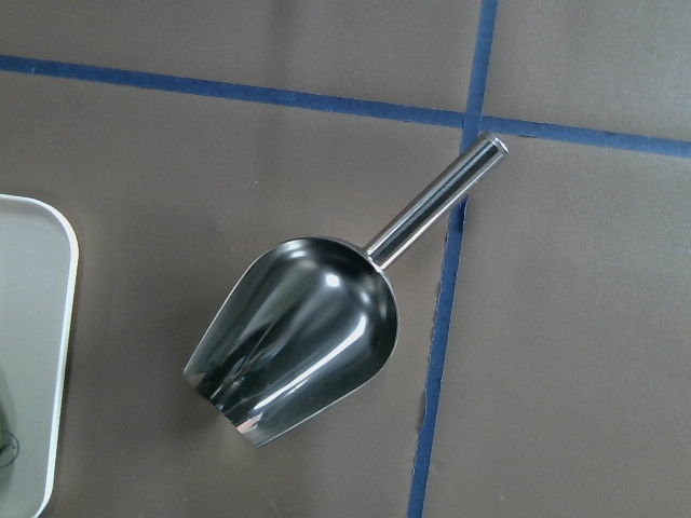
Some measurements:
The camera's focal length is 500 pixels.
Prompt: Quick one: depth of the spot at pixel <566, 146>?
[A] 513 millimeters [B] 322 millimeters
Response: B

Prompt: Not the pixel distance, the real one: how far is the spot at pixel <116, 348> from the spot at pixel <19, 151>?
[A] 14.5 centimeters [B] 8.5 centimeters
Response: A

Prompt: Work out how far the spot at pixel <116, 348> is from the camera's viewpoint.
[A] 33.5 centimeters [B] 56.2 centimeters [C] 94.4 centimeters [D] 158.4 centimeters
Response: A

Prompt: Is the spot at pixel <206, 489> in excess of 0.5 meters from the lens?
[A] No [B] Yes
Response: A

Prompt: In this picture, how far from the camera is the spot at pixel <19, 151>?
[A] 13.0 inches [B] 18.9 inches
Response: A

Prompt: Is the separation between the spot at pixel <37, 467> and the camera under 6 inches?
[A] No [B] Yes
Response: A

